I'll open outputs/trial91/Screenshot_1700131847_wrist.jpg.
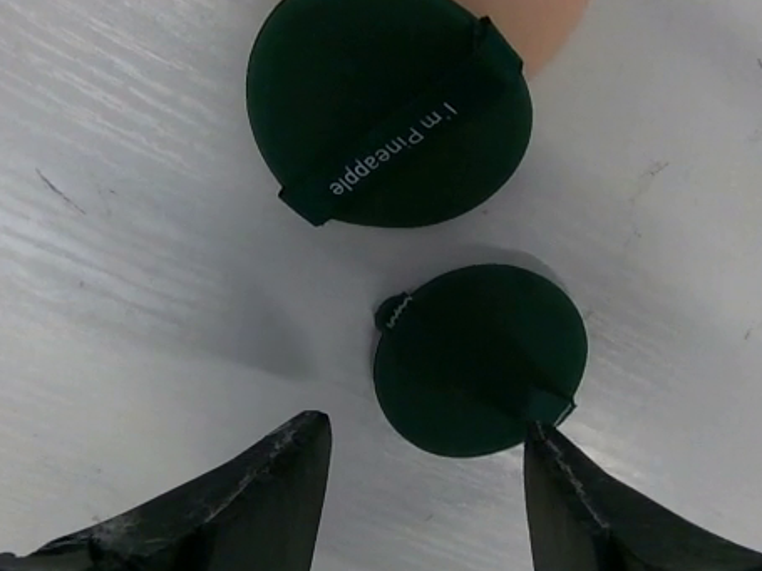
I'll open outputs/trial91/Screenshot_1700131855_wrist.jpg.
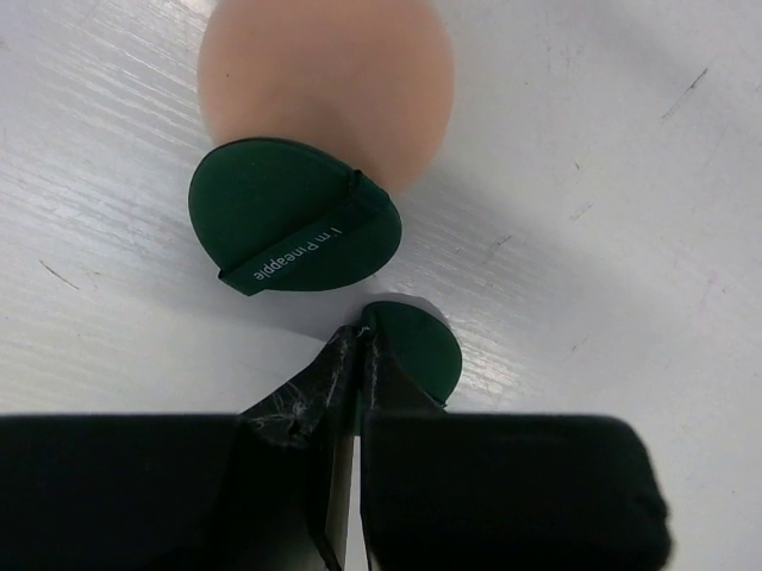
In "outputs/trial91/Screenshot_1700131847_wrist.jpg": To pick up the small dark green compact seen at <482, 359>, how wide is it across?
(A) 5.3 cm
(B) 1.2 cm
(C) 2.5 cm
(A) 5.3 cm
